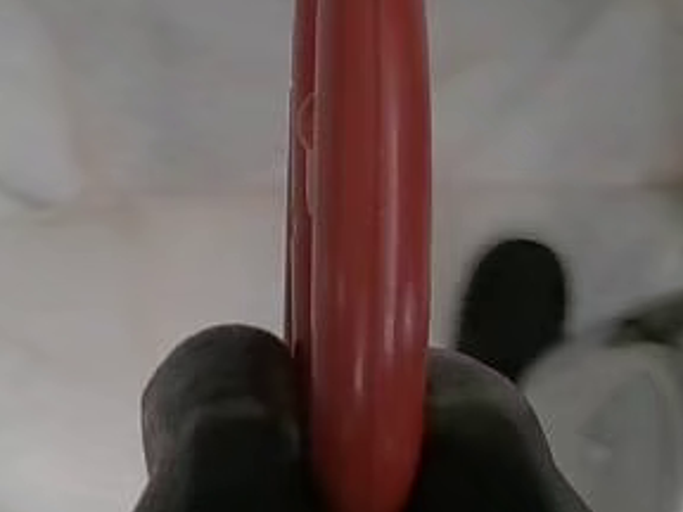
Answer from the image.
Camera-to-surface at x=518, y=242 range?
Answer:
About 25.5 in.
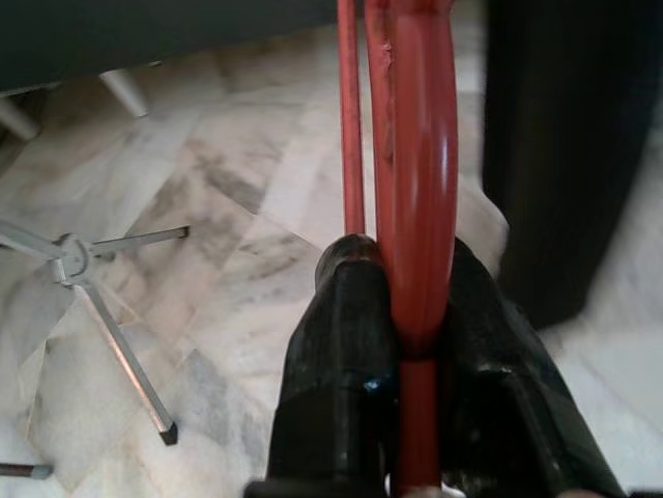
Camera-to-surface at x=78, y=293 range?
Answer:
About 26.1 in.
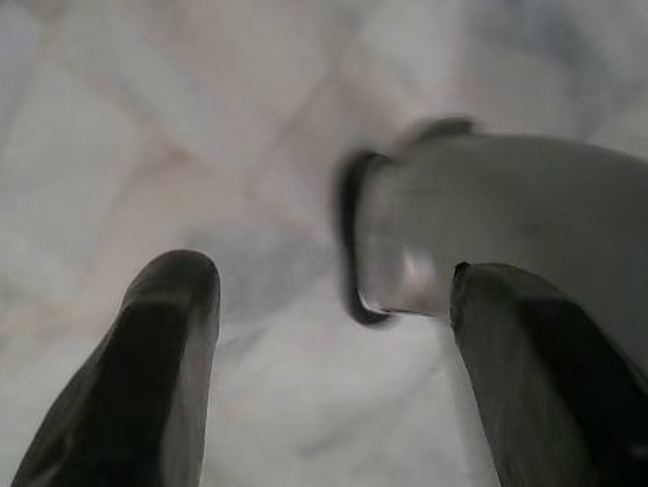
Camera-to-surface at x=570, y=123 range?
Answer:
About 24.5 in.
